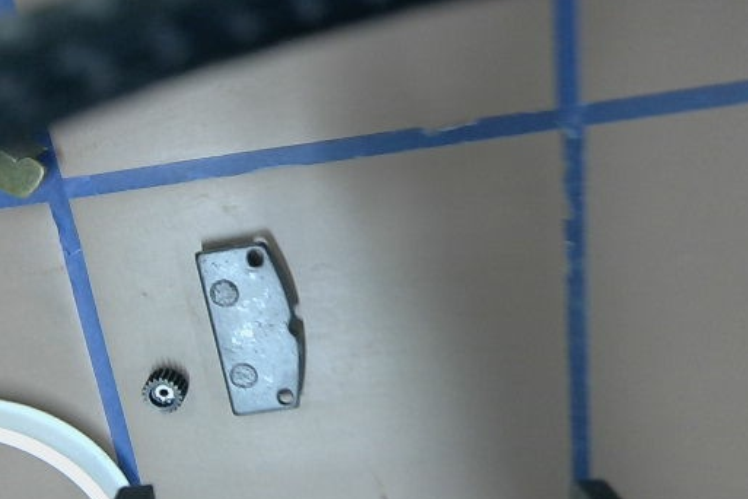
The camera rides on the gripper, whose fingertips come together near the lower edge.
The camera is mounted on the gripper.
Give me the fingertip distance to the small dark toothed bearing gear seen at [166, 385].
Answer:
around 205 mm
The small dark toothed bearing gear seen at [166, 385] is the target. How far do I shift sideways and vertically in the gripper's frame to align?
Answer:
left by 85 mm, down by 31 mm
